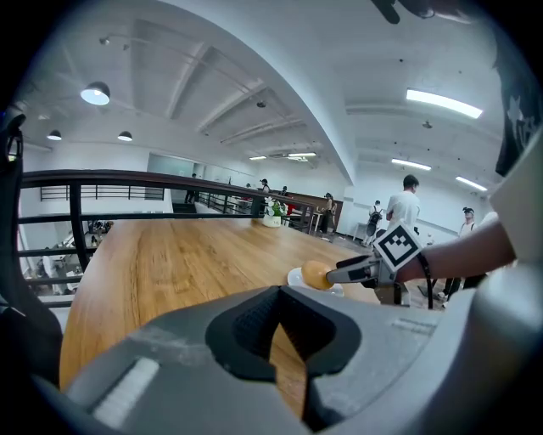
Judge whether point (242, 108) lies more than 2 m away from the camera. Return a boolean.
true
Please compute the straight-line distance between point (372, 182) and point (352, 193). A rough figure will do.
Estimated: 0.9 m.
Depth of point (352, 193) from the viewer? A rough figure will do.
Its depth is about 4.5 m.
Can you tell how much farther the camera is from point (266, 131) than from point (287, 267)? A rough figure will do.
Just about 3.9 m.
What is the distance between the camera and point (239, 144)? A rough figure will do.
I'd estimate 6.0 m.
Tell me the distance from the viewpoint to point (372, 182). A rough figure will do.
The camera is 4.0 m from point (372, 182).
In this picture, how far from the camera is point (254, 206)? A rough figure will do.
Roughly 1.1 m from the viewpoint.
